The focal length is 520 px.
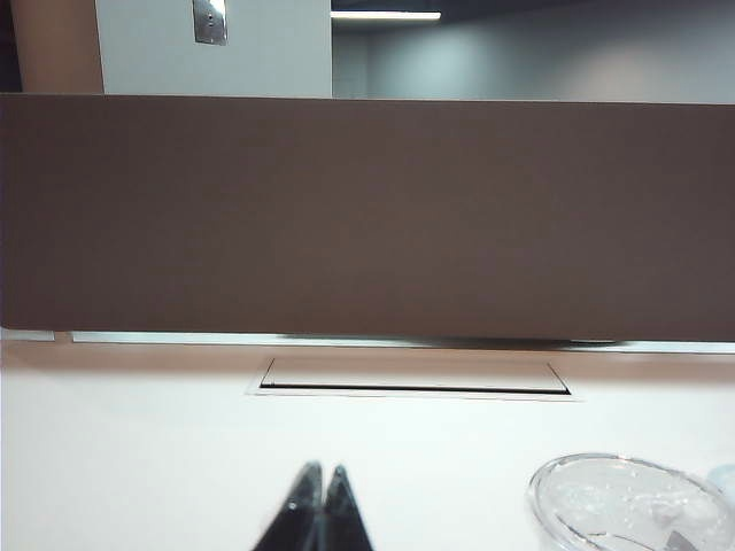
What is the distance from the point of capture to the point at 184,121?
66.4 cm

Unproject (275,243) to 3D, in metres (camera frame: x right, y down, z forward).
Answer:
(-0.140, -0.045, 0.711)

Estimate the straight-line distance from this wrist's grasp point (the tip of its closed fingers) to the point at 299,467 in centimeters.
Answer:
41.5

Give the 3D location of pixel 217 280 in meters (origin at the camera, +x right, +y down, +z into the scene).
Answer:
(-0.223, 0.005, 0.729)

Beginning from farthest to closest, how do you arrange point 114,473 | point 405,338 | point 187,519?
point 405,338
point 114,473
point 187,519

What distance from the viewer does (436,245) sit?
2.312ft

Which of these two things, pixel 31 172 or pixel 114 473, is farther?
pixel 31 172

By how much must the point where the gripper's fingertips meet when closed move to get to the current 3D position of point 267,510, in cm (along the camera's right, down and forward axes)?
(-8.0, 15.2, 33.1)

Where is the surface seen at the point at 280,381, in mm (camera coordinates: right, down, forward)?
(-121, 132, 656)

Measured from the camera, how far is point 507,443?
1.716ft

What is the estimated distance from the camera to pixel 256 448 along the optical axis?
1.682ft

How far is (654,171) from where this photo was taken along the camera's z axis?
2.188ft

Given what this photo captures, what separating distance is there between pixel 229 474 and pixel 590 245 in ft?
1.723

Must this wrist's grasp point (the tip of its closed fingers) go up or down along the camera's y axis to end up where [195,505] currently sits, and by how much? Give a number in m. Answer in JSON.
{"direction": "down", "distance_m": 0.150}

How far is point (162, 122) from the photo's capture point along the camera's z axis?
2.182 feet

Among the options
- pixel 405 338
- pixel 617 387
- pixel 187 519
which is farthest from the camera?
pixel 405 338

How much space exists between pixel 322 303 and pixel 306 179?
175 millimetres

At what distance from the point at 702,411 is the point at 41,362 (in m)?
0.830

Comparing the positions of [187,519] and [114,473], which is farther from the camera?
[114,473]

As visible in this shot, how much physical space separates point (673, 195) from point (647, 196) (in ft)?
0.109

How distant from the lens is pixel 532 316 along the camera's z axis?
0.733 meters

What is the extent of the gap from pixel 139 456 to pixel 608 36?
362.9 cm

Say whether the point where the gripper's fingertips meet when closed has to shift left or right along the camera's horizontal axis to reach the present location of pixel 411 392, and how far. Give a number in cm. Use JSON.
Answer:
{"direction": "right", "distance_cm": 5.1}

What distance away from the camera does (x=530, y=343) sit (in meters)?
0.780

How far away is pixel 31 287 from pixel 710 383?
3.017 ft

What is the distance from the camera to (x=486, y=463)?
49.2 cm
